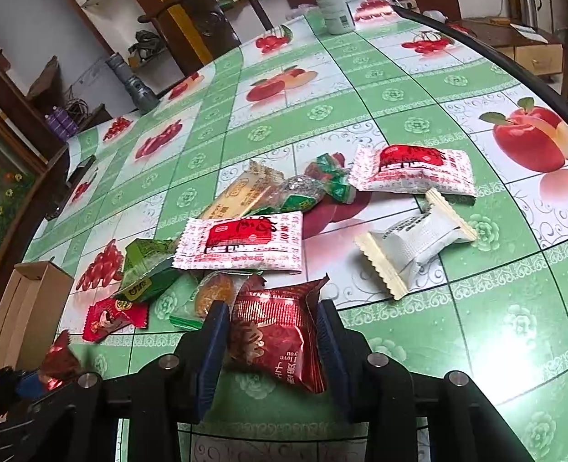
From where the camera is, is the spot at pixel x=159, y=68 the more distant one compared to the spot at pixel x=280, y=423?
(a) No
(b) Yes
b
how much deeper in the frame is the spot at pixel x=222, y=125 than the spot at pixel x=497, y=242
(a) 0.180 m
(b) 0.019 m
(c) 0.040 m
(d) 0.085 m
a
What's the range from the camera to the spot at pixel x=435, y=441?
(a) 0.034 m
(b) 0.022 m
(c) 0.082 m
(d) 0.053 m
d
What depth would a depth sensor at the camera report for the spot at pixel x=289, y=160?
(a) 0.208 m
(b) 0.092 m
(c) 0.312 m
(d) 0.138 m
a
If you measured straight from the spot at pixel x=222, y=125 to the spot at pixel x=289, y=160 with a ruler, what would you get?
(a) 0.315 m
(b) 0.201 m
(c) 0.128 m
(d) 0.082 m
c
